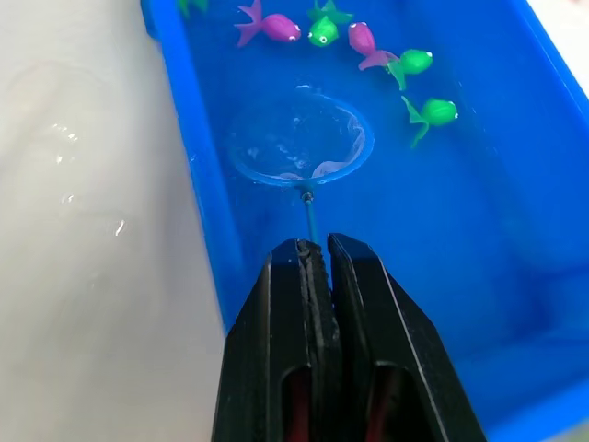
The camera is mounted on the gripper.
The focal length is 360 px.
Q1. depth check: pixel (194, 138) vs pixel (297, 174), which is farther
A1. pixel (297, 174)

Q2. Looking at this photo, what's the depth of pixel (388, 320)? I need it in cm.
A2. 6.2

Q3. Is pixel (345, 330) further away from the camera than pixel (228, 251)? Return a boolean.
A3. false

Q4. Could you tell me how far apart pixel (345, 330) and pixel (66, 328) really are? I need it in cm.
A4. 14.5

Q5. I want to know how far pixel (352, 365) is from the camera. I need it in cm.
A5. 6.2

